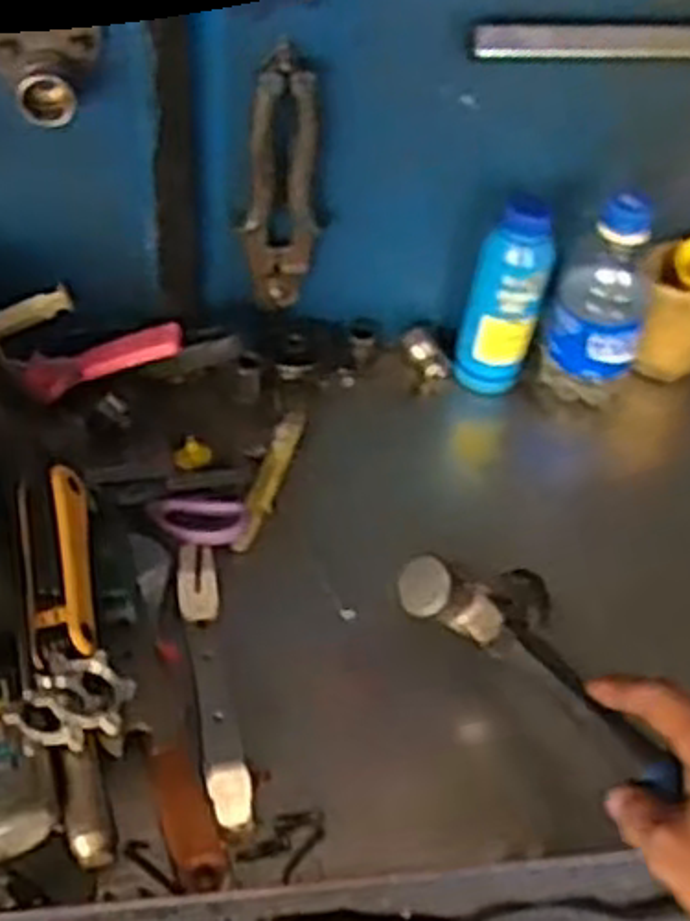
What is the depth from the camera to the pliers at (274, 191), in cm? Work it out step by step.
Edge pixels: (281, 42), (279, 310)
Real span parallel to the image plane ≈ 17.9 cm
Span in pixels = √((281 - 279)² + (310 - 42)²) = 268 px
Focal length ≈ 1180 px
Depth = focal length × real span / span in pixels = 1180 × 17.9 / 268 = 78.8 cm
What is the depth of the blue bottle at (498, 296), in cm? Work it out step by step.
Edge pixels: (534, 198), (478, 394)
Real span parallel to the image plane ≈ 14.6 cm
Span in pixels = √((534 - 478)² + (394 - 198)²) = 204 px
Depth = focal length × real span / span in pixels = 1180 × 14.6 / 204 = 84.5 cm
